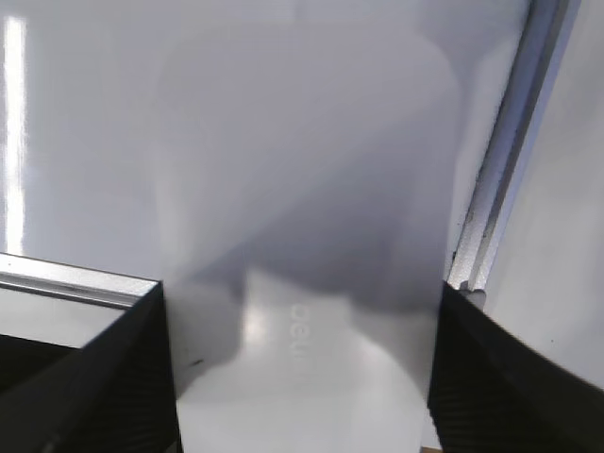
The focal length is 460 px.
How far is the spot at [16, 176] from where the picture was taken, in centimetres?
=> Looks like 23.0 centimetres.
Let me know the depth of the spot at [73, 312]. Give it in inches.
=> About 10.1 inches from the camera.
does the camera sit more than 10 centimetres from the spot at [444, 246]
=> Yes.
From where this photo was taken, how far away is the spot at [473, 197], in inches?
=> The camera is 8.7 inches from the spot at [473, 197].
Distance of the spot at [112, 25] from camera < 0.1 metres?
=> No.
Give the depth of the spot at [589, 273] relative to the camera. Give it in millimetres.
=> It's 236 millimetres away.
